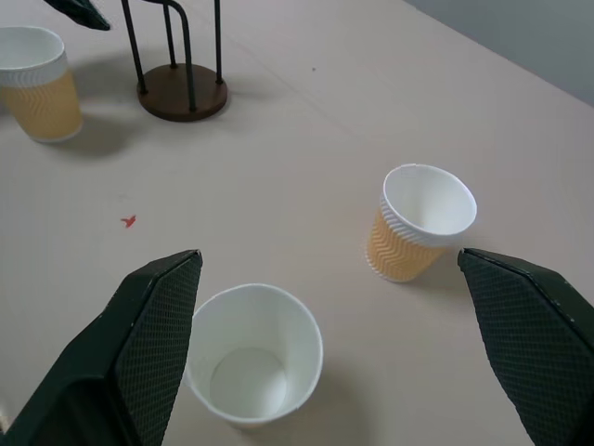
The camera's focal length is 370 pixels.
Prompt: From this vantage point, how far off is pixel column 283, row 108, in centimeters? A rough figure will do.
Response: 45 centimetres

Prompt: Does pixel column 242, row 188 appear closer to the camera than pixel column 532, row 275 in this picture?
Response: no

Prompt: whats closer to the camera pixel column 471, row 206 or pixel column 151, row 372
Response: pixel column 151, row 372

